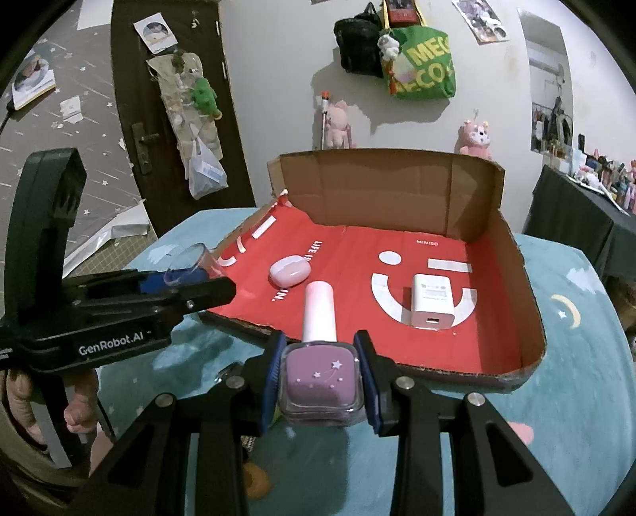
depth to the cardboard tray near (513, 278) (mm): 201
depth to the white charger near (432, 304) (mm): 228
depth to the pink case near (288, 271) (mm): 308
